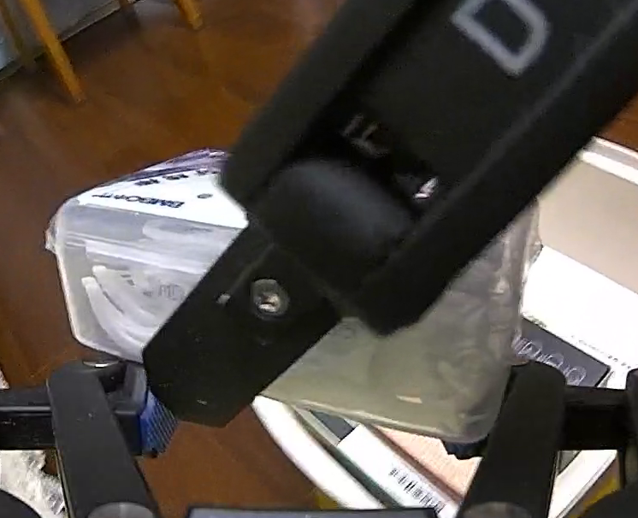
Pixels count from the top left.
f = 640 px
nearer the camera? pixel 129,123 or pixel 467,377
Pixel 467,377 is closer to the camera.
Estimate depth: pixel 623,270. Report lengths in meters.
0.438 meters, roughly.
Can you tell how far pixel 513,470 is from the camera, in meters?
It's about 0.072 meters away.
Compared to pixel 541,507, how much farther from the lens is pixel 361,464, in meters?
About 0.272 meters.
